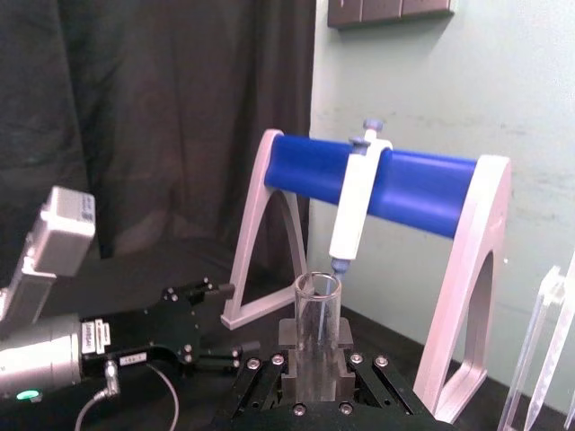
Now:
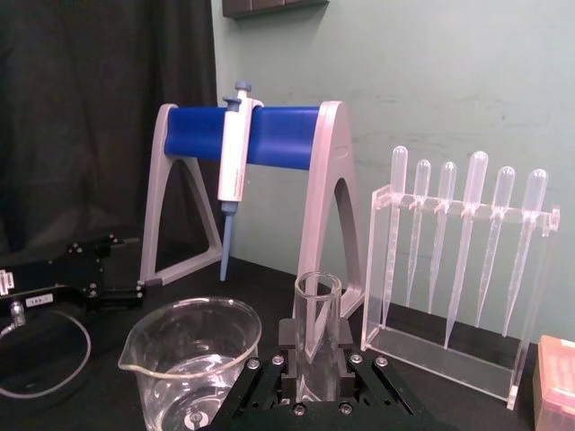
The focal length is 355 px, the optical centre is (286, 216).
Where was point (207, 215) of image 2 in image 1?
[298, 246]
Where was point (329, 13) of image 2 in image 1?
[453, 26]
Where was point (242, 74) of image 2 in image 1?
[341, 88]
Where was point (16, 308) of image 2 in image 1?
[110, 369]
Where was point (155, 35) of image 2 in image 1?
[256, 44]
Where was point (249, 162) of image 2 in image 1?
[369, 213]
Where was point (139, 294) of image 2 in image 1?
[236, 363]
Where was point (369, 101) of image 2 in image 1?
[491, 129]
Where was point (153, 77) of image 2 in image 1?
[248, 88]
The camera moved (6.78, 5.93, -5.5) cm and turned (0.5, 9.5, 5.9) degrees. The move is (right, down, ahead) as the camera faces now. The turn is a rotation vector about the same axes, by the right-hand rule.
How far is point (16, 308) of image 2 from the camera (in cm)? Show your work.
In image 1: (110, 369)
Lens distortion: small
With the camera's turn undone = (110, 369) rotated by (-0.5, -9.5, -5.9) degrees = (48, 411)
Parallax in y = 411 - 308 = 103 px
Pixels from centre = 411 - 216 = 195 px
Depth = (focal length * move down - pixels from centre * move ahead) / parallax = (355 * 5.93 - 195 * (-5.5)) / 103 = (2105.15 - (-1072.5)) / 103 = 3177.65 / 103 = 30.9 cm
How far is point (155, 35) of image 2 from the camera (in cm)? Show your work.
In image 1: (256, 44)
Lens distortion: small
With the camera's turn undone = (256, 44) rotated by (-0.5, -9.5, -5.9) degrees = (178, 49)
Parallax in x = 178 - 155 = 23 px
Pixels from centre = 178 - 286 = -108 px
Depth = (focal length * move right - pixels from centre * move ahead) / parallax = (355 * 6.78 - (-108) * (-5.5)) / 23 = (2406.9 - 594) / 23 = 1812.9 / 23 = 78.8 cm
